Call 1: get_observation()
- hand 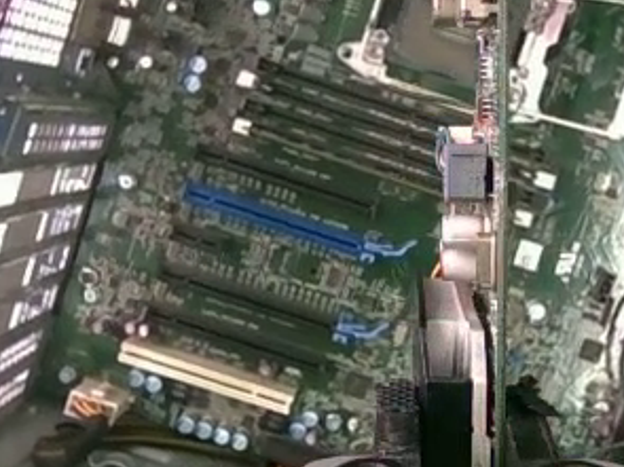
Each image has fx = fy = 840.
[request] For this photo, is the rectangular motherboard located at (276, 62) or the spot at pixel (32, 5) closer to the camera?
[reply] The spot at pixel (32, 5), by the look of it.
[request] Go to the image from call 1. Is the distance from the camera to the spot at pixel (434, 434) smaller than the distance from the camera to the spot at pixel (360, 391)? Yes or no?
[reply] yes
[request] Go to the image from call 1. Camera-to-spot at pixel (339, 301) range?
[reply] Its depth is about 41.6 centimeters.
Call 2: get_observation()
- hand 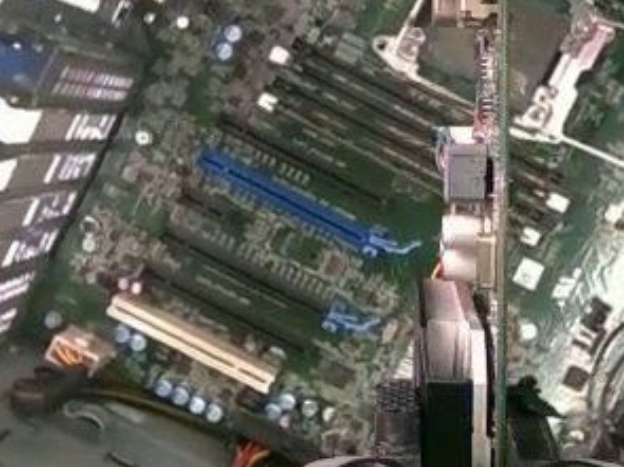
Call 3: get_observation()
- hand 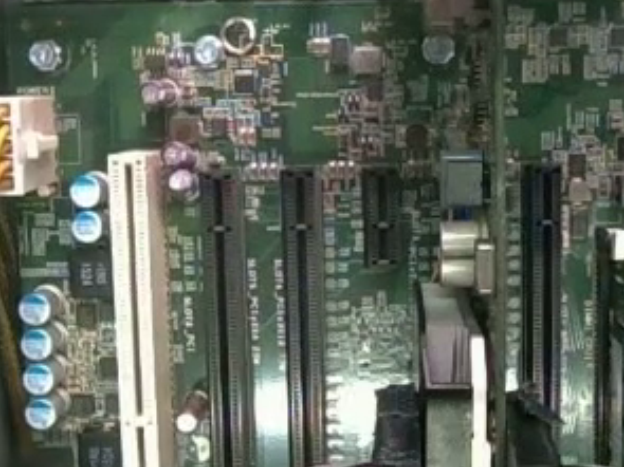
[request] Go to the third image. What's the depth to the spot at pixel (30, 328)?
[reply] 22.7 centimeters.
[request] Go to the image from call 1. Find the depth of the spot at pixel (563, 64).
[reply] The camera is 38.9 centimeters from the spot at pixel (563, 64).
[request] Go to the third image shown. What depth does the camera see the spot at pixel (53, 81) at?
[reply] Estimated at 22.1 centimeters.
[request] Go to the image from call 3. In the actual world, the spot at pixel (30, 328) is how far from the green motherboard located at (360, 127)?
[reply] Approximately 9.9 centimeters.
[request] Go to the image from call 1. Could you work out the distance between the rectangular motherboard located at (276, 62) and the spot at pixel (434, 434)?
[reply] Close to 28.8 centimeters.
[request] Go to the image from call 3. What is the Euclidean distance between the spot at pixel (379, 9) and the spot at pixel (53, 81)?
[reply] The distance is about 8.6 centimeters.
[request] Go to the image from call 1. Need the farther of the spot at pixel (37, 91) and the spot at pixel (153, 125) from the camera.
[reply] Farther: the spot at pixel (153, 125)
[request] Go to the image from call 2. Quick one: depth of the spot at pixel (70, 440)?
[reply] It's 37.4 centimeters away.
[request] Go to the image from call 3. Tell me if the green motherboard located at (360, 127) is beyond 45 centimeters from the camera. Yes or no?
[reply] no
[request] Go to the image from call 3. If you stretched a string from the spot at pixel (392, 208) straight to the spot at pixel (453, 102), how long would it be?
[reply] Roughly 3.2 centimeters.
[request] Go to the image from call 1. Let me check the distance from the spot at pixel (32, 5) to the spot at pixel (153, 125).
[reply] About 9.6 centimeters, straight-line.
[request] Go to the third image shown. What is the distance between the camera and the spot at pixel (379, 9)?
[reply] The camera is 20.9 centimeters from the spot at pixel (379, 9).
